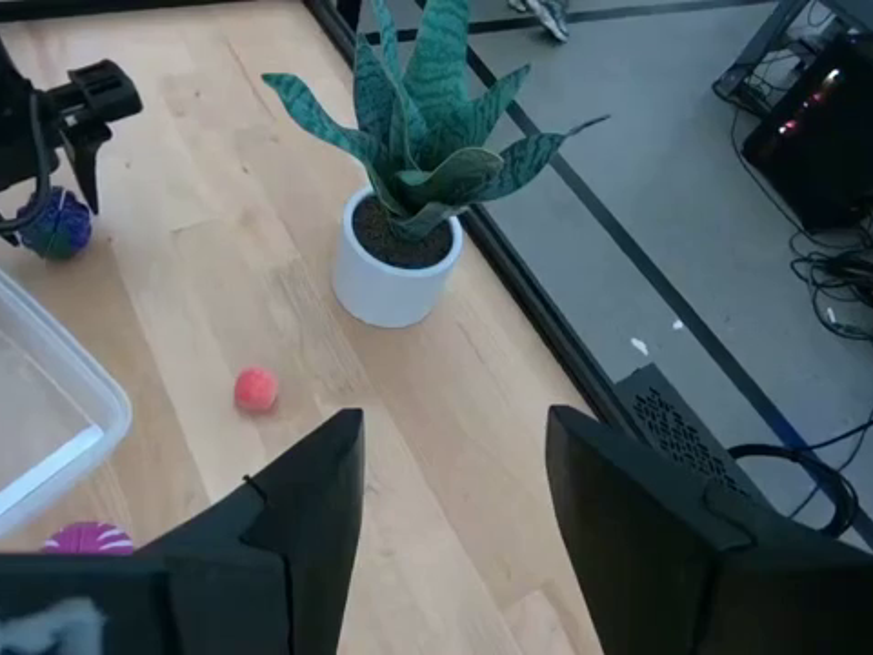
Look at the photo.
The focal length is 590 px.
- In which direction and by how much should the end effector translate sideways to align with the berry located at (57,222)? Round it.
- Approximately 26 centimetres left.
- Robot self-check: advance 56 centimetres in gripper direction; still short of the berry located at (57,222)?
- No.
